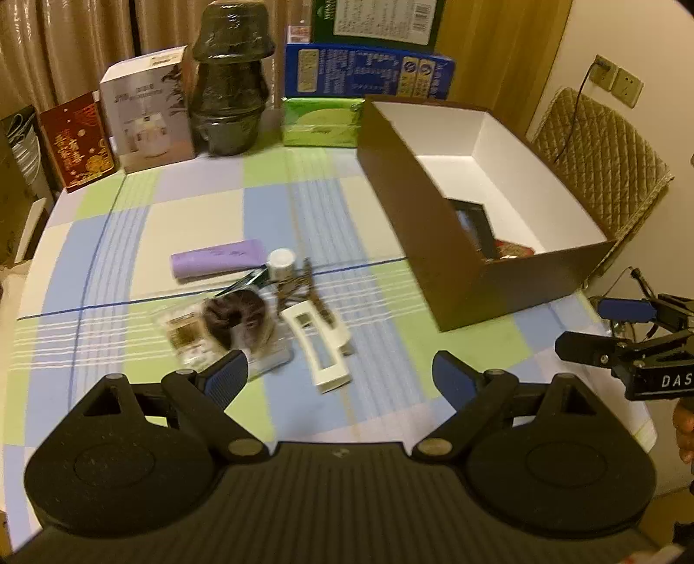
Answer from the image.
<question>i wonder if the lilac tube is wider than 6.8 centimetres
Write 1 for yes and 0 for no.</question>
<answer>0</answer>
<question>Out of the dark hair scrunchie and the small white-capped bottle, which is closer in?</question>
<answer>the dark hair scrunchie</answer>
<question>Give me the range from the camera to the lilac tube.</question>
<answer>about 34.1 centimetres</answer>
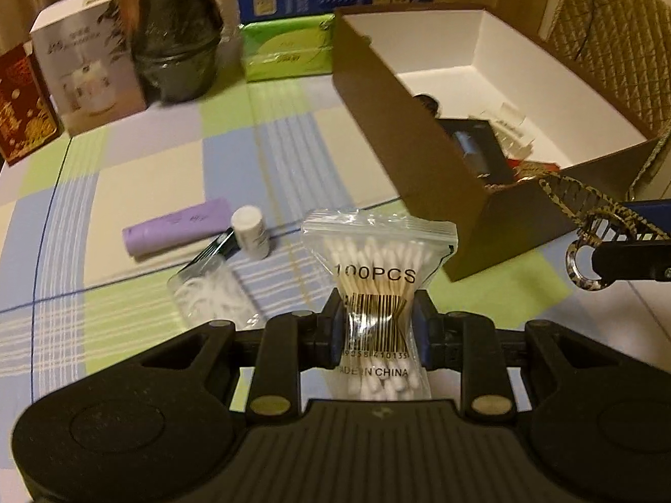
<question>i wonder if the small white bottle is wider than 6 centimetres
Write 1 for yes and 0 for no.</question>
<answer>0</answer>
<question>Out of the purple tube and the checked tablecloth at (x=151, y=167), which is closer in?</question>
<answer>the purple tube</answer>
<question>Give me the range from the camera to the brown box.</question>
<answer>about 33.3 centimetres</answer>
